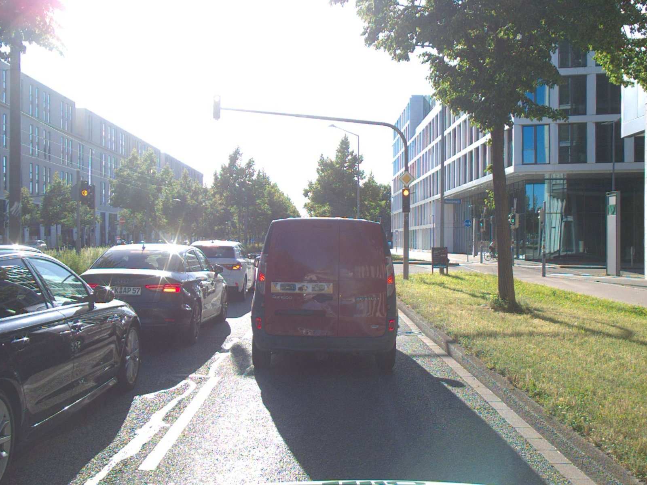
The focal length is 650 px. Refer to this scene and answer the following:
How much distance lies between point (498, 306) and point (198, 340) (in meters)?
6.67

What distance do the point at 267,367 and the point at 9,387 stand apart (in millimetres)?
3751

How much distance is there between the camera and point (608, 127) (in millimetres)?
47997

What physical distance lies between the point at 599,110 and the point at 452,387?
46.6 m

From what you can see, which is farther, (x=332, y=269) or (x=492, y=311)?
(x=492, y=311)

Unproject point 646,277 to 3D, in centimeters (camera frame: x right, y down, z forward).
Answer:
(1454, 152, 2908)

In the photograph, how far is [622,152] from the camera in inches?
1879

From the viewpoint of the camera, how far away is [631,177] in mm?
51852

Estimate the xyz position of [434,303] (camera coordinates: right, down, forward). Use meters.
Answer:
(2.47, 1.29, 14.44)

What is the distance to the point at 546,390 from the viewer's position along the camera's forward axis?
20.2 ft

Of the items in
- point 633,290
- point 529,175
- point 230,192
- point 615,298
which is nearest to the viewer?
point 615,298

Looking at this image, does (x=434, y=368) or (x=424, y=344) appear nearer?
(x=434, y=368)

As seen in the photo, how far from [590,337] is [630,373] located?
2.41 metres

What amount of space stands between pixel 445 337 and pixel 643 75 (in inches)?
259

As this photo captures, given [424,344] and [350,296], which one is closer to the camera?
[350,296]

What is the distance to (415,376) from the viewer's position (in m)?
7.49

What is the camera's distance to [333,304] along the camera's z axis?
746cm

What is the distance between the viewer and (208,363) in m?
8.07

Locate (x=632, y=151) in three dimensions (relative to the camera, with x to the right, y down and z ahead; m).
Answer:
(22.65, -6.35, 47.31)

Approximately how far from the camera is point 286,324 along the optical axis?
753cm

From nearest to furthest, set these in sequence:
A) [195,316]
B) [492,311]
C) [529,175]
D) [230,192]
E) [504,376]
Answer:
[504,376], [195,316], [492,311], [529,175], [230,192]

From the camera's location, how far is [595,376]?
22.5 feet

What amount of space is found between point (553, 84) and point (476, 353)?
722cm
